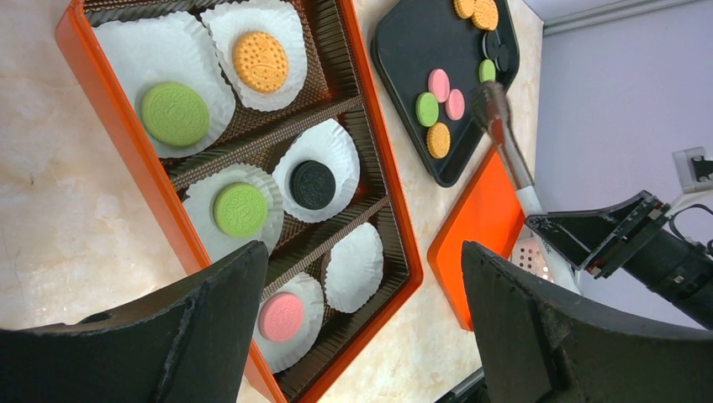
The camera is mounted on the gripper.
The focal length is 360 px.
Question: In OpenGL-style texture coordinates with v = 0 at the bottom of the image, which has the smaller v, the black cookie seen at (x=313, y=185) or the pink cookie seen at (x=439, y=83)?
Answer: the black cookie

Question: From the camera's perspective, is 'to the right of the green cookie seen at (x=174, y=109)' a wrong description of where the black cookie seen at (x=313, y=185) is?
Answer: no

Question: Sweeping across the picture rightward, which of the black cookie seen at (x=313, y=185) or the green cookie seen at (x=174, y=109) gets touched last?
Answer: the black cookie

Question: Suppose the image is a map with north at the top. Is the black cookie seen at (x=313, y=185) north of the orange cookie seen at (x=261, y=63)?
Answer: no

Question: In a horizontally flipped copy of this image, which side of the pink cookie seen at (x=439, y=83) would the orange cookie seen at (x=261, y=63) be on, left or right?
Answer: right

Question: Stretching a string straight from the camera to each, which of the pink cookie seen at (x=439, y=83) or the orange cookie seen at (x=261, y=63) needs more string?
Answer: the pink cookie

